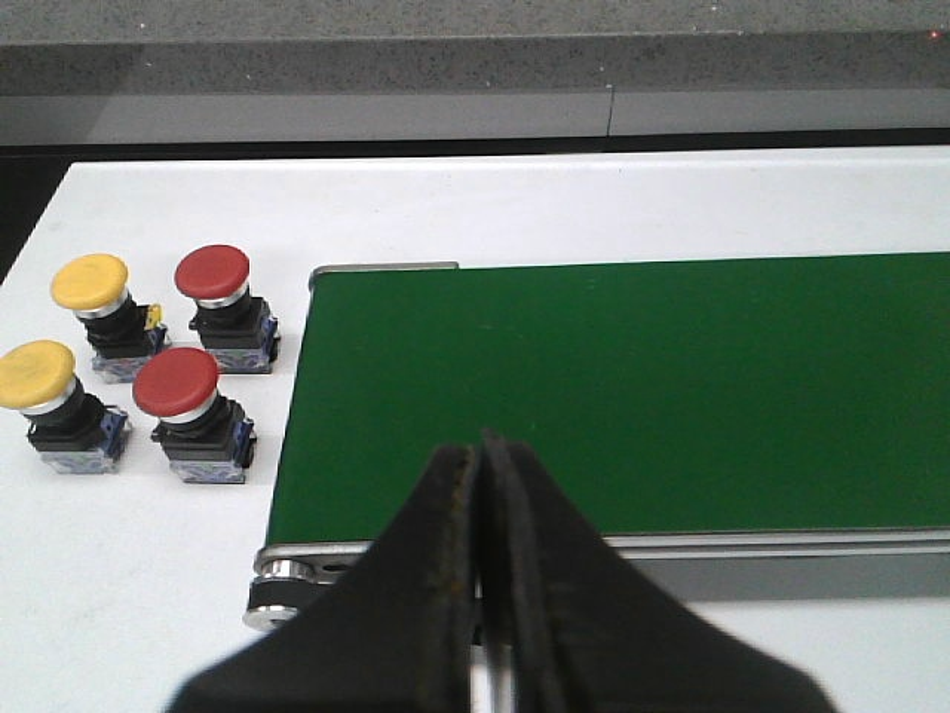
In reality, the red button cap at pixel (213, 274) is 0.037 meters wide.
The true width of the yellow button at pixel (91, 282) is 0.037 meters.
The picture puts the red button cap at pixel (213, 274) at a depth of 0.378 meters.
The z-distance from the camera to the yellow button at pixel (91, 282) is 0.376 meters.
